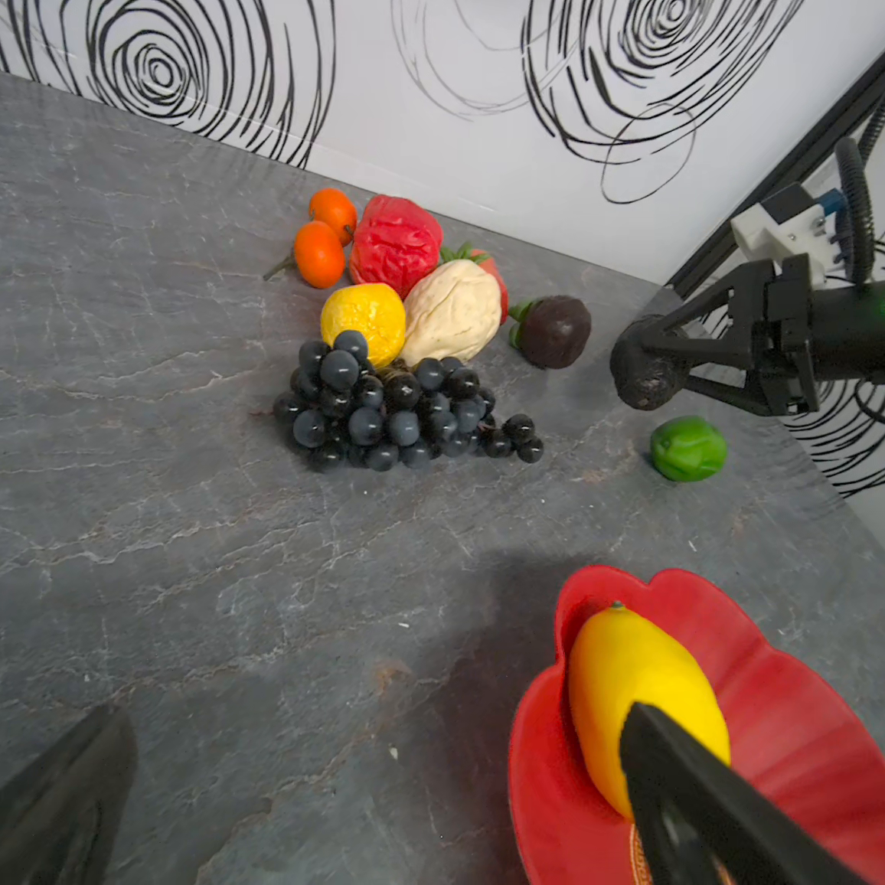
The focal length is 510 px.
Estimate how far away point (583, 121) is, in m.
0.59
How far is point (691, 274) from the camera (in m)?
0.79
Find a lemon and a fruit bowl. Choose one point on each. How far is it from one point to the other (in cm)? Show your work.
Lemon: pixel (366, 308), depth ~ 31.6 cm
Fruit bowl: pixel (805, 752), depth ~ 27.5 cm
Difference in the image plane ~ 33.2 cm
Depth difference = 31.6 - 27.5 = 4.1 cm
Distance = sqrt(difference in the image plane**2 + depth difference**2) = sqrt(33.2**2 + 4.1**2) = 33.5 cm
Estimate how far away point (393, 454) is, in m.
0.27
